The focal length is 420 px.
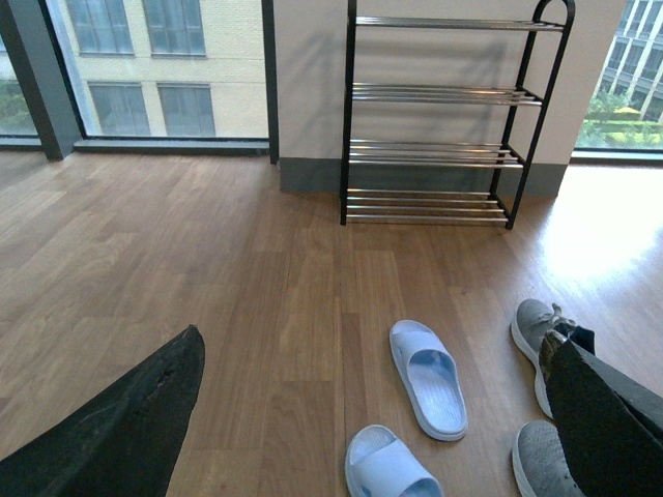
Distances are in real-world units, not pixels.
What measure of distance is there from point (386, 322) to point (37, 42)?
68.75 inches

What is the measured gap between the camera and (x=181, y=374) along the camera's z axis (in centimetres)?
8.6

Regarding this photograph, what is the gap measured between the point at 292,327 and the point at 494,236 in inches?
25.81

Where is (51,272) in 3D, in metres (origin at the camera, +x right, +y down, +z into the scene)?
(-0.668, 0.045, 0.978)

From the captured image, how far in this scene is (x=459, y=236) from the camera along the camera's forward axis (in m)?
1.15

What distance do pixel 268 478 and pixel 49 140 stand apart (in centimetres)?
177.1

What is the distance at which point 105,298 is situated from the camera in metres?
0.89

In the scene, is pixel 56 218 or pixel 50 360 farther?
pixel 56 218

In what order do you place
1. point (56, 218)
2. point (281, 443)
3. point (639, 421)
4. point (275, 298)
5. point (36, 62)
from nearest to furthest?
1. point (639, 421)
2. point (281, 443)
3. point (275, 298)
4. point (56, 218)
5. point (36, 62)

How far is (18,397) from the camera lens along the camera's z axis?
67.5 centimetres

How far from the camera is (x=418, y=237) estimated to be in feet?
3.73

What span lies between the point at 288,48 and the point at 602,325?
107.1 centimetres

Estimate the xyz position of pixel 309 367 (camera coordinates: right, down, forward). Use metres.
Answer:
(-0.040, 0.204, 0.748)

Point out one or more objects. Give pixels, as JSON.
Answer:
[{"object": "shoe rack", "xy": [447, 124]}]

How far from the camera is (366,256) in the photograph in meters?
1.05

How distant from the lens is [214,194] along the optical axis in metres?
1.38

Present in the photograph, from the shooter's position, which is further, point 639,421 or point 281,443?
point 281,443

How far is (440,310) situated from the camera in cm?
88.4
